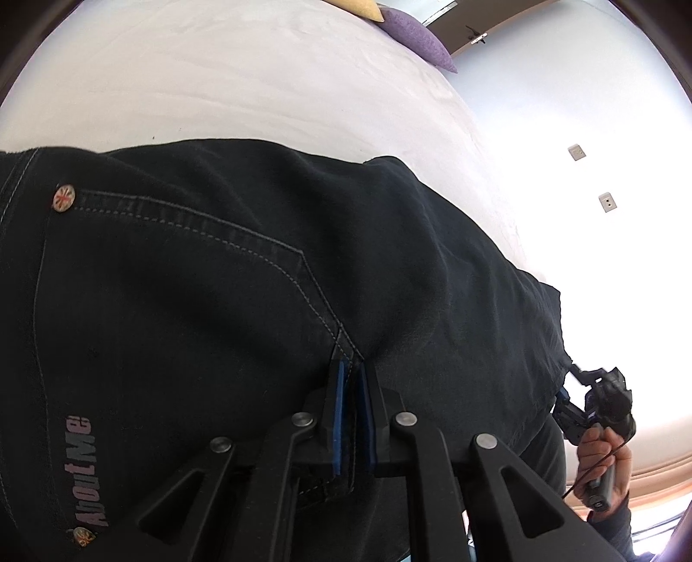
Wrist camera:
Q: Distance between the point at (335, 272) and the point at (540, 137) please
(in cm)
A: 173.6 cm.
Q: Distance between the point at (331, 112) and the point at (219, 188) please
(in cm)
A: 19.1 cm.
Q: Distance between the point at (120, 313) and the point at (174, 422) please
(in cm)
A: 4.7 cm.
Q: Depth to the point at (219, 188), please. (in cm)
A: 11.2 cm.
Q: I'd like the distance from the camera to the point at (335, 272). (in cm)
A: 14.4 cm.
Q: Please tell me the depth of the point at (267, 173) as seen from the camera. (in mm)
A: 139 mm.
